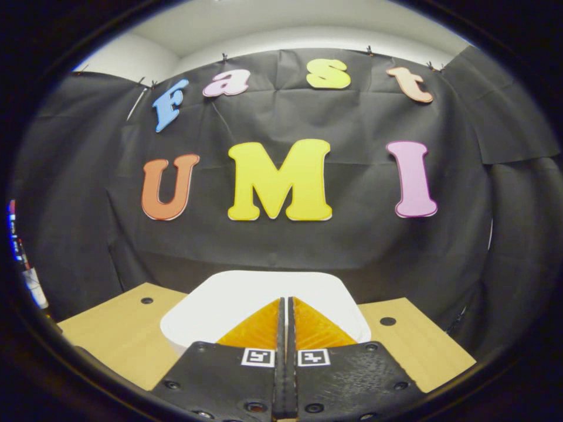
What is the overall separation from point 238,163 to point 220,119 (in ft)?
0.843

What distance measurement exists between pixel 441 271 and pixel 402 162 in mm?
493

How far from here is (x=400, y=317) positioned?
424mm

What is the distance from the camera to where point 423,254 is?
1.642 ft

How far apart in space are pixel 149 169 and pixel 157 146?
12.4 centimetres

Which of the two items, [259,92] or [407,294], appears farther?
[259,92]

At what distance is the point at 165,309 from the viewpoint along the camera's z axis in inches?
19.48

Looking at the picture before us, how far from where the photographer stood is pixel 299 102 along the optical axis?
0.602m

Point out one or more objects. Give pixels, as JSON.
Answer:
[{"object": "bin lid", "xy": [263, 293]}]

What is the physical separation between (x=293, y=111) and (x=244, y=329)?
0.720 meters

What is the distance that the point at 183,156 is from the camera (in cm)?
66.2

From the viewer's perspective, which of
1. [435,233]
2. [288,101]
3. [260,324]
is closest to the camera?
[260,324]

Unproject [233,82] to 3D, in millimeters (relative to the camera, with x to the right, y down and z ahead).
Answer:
(-231, -678, 651)

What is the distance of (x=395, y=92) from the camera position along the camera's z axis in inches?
20.12

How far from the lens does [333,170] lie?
0.566 m

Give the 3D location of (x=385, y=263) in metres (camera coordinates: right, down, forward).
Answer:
(0.343, 0.195, 0.528)

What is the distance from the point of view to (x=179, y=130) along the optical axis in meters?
0.673
